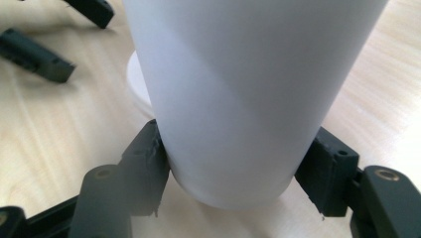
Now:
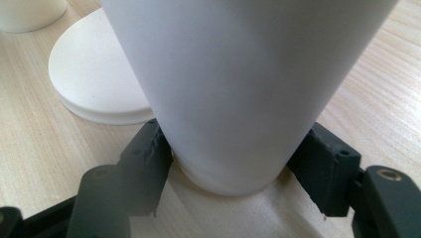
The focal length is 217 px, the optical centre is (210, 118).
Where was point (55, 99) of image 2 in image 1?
[130, 102]
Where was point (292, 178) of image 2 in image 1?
hidden
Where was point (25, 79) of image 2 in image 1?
[103, 84]
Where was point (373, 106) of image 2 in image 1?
[393, 127]
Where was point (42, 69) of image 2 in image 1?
[116, 77]
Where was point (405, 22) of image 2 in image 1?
[413, 63]
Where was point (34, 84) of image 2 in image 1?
[111, 89]
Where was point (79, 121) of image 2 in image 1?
hidden
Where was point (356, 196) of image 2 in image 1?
on the gripper
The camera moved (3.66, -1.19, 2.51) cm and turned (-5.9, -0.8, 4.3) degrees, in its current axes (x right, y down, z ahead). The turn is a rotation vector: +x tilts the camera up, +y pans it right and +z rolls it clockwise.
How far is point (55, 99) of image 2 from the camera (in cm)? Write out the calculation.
Same point in image 1: (130, 102)
Lens distortion: small
With the camera's turn undone = (130, 102) rotated by (5.9, 0.8, -4.3) degrees = (131, 85)
Disparity in x = 131 - 55 = 76 px
Pixels from centre = 131 - 210 = -79 px
Depth = (focal length * move right - pixels from centre * move ahead) / disparity = (217 * 3.66 - (-79) * 2.51) / 76 = (794.22 - (-198.29)) / 76 = 992.51 / 76 = 13.1 cm
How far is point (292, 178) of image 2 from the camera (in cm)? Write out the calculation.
Same point in image 1: hidden, so can't triangulate
Depth by eye: about 9.8 cm
